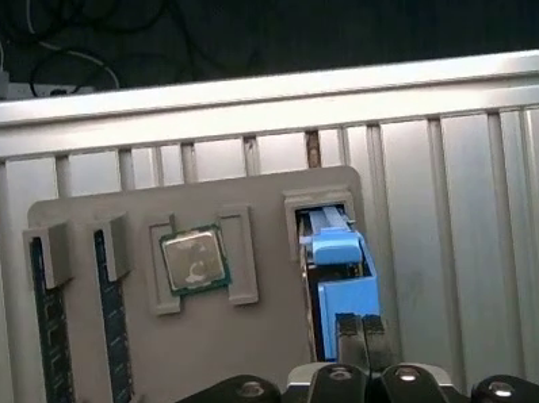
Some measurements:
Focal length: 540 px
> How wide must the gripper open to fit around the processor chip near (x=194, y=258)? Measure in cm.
Approximately 3.5 centimetres
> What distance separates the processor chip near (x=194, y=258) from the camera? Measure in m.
Approximately 0.320 metres
